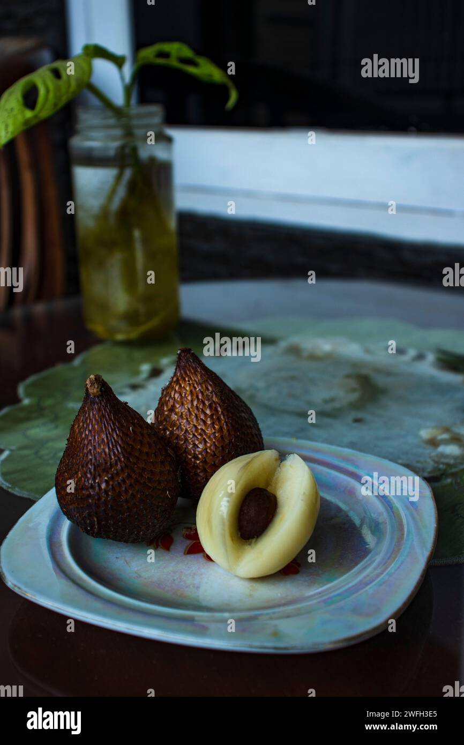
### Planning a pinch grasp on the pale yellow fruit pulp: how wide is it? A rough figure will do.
2 inches

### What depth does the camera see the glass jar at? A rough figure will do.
29 inches

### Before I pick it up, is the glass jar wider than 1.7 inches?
Yes

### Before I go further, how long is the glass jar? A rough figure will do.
6 inches

